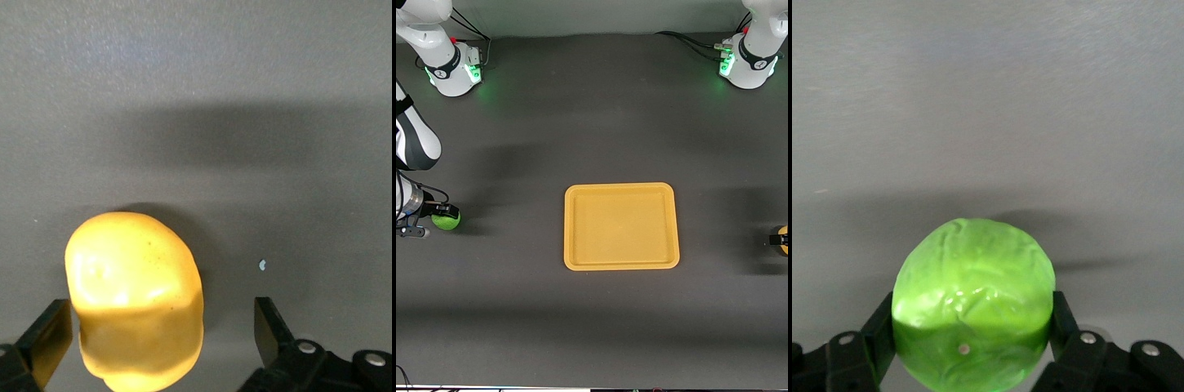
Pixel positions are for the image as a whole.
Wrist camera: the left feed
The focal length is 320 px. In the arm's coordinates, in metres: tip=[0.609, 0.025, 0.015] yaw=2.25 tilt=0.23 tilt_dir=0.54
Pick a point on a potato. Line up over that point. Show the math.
Potato: pixel (135, 297)
Going straight down, the gripper lands at: (163, 319)
Gap right in the image ≈ -0.008 m
Gap up in the image ≈ 0.032 m
Image right, in the arm's axes = (cos(yaw), sin(yaw)) = (cos(2.25), sin(2.25)) = (-0.628, 0.778)
Image up, in the arm's axes = (-sin(yaw), cos(yaw)) = (-0.778, -0.628)
Move = gap right * image right + gap up * image up = -0.008 * (-0.628, 0.778) + 0.032 * (-0.778, -0.628) = (-0.020, -0.026) m
Goal = tip + move = (0.609, 0.025) + (-0.020, -0.026) = (0.589, -0.001) m
Distance to move = sqrt((-0.020)^2 + (-0.026)^2) = 0.033 m
Lined up to begin with (within 0.02 m)? 0.033 >= 0.02, so no
